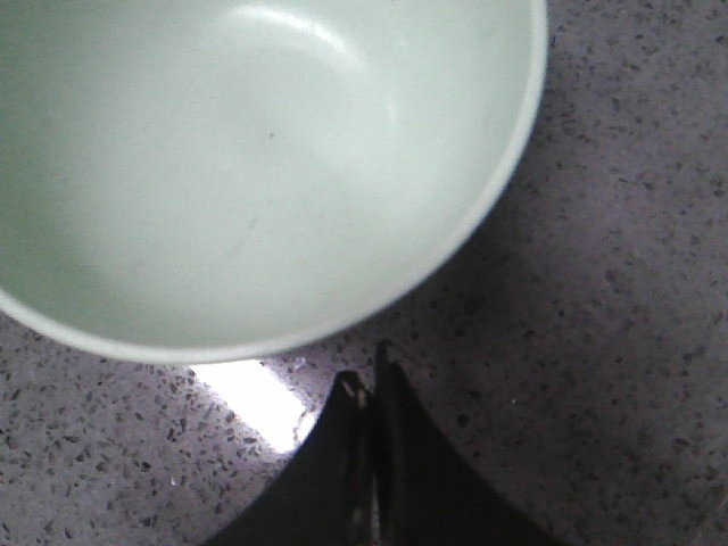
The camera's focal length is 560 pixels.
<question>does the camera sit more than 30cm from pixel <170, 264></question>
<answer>No.</answer>
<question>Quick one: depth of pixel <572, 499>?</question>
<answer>Roughly 14.6cm.</answer>
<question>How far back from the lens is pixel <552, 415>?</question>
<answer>Roughly 15.0cm.</answer>
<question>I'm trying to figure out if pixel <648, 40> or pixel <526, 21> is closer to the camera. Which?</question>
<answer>Pixel <526, 21>.</answer>
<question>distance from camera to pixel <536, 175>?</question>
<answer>Roughly 16.3cm.</answer>
